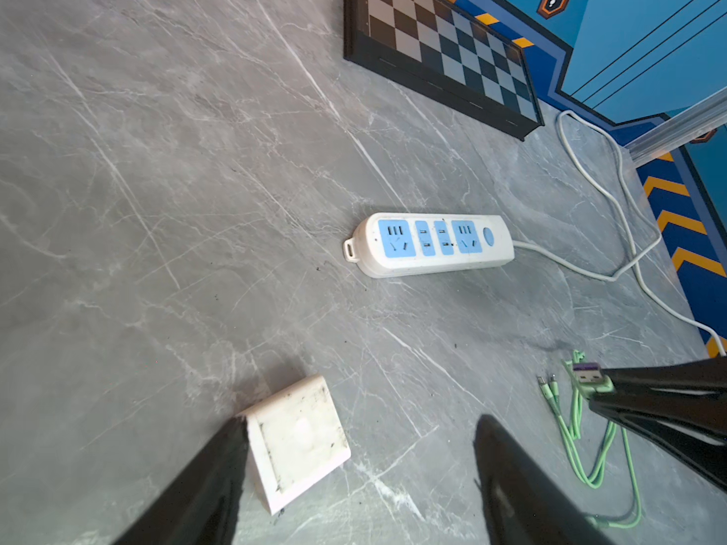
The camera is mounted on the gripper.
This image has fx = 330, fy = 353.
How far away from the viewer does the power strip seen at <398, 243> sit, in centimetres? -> 29.8
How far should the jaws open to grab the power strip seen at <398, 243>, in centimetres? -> 5.4
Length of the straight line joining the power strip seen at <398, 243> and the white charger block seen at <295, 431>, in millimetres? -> 160
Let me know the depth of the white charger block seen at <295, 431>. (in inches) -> 8.1
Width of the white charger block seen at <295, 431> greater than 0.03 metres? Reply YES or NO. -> YES
